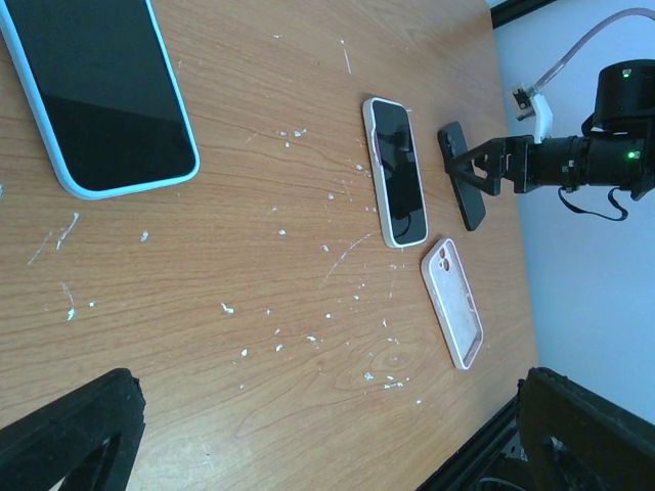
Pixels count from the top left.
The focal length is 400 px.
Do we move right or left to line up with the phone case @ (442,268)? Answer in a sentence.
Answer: That's right.
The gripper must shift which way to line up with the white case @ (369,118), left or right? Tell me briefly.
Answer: Should be right.
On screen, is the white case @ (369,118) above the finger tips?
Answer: Yes.
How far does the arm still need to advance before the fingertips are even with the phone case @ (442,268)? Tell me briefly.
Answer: 354 mm along the approach axis.
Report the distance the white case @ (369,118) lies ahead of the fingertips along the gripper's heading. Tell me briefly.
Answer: 334 mm along the approach axis.
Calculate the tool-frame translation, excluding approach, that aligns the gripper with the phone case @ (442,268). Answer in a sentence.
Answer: Move 136 mm right and 152 mm down.
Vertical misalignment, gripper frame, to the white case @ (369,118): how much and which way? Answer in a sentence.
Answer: Go 22 mm up.
